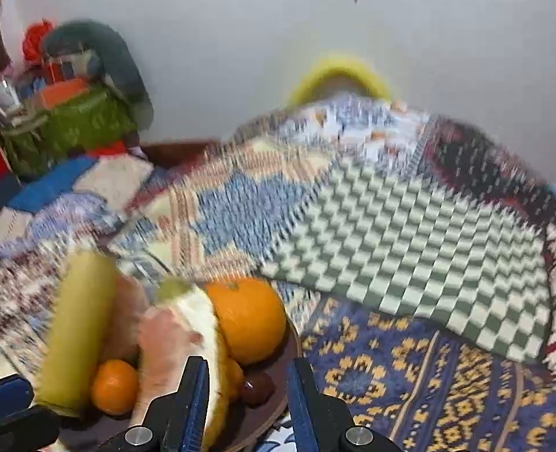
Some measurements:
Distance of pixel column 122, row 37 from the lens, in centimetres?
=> Maybe 137.9 centimetres.
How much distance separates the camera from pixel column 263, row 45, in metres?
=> Its depth is about 1.264 metres.
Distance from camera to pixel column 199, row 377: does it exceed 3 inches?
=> yes
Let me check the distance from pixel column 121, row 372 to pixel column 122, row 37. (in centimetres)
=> It comes to 165.1 centimetres.
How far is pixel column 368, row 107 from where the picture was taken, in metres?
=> Roughly 0.511 metres.
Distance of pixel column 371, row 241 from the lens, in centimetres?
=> Maybe 33.6 centimetres.
